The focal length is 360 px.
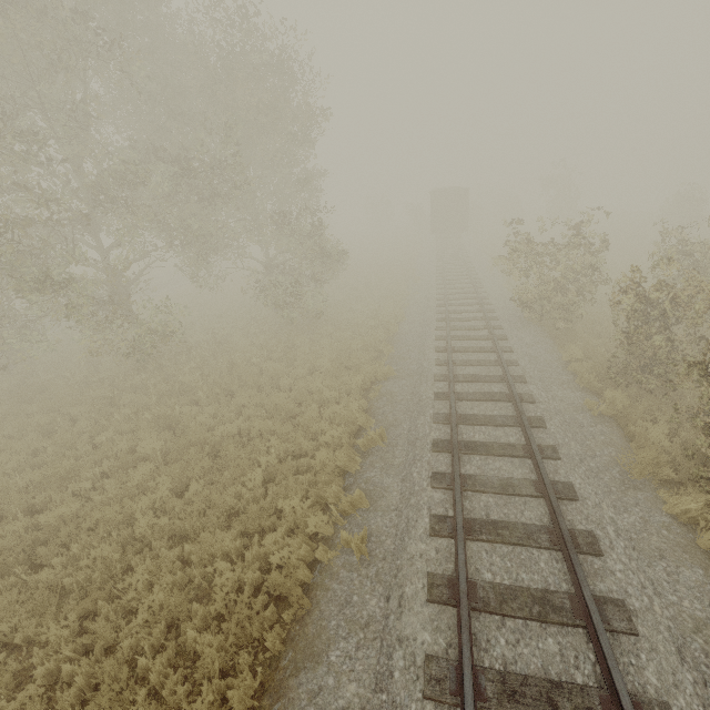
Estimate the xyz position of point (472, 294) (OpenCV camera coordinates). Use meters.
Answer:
(5.97, -3.08, 18.09)

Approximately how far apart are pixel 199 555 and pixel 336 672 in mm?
3104

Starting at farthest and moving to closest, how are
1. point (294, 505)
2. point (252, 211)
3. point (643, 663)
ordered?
point (252, 211)
point (294, 505)
point (643, 663)

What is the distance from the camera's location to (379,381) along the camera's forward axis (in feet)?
37.6

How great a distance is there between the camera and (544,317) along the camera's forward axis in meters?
14.5

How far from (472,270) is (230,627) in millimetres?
22238

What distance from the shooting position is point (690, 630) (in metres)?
4.41

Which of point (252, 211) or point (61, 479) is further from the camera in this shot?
point (252, 211)

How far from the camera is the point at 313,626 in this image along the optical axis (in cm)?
493

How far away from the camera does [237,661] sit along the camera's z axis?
5051 mm

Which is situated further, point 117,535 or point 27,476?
point 27,476

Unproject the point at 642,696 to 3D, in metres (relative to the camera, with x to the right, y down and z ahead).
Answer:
(3.08, 3.65, 3.80)

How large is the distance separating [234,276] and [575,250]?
25.6 m

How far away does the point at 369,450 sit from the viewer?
815 centimetres

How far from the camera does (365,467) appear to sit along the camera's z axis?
7.67 metres

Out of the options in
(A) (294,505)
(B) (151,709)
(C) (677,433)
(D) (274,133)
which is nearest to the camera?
(B) (151,709)

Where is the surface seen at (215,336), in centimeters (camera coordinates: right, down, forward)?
(-645, -85, 1644)

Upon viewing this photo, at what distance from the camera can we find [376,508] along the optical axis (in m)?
6.58

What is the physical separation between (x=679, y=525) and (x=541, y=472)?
2.11m

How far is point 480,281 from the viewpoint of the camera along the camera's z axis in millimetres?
20141

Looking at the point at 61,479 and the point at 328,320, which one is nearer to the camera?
the point at 61,479

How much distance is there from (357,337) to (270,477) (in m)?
8.10
